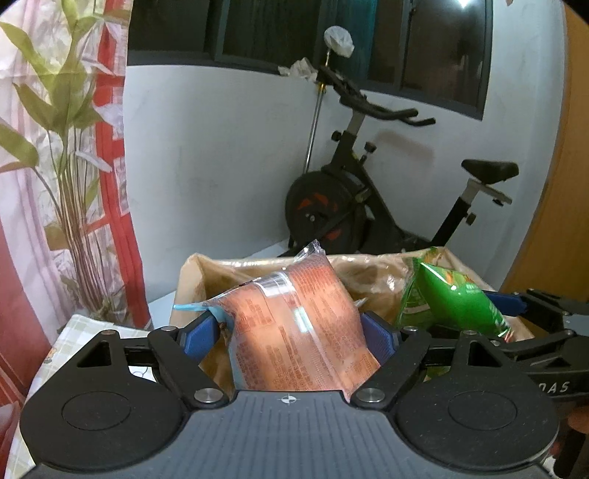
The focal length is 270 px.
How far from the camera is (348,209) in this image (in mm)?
1212

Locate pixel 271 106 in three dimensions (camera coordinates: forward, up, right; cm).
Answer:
(119.8, 68.7, -8.7)

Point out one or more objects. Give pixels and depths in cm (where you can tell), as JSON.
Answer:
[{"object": "cardboard box", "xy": [191, 280], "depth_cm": 21.5}, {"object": "orange snack bag", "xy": [295, 324]}]

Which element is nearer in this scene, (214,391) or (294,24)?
(214,391)

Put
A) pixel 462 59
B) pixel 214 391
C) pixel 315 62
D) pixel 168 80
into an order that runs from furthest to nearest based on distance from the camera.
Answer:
pixel 315 62 → pixel 462 59 → pixel 168 80 → pixel 214 391

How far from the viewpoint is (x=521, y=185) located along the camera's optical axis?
85.2cm

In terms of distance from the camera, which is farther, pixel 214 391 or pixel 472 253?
pixel 472 253

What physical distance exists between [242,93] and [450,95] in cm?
99.7

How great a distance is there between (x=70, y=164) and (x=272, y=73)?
3.534ft

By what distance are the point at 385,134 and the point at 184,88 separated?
974 mm

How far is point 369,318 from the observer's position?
127mm

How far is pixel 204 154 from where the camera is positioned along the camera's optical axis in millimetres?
1034

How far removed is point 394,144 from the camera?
124.5 cm

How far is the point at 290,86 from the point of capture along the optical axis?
1236 millimetres

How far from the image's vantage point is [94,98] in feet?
1.237

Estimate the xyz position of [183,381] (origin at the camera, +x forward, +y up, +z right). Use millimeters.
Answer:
(64, -35, -28)

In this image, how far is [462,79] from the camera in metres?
0.939

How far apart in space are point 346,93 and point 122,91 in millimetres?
827
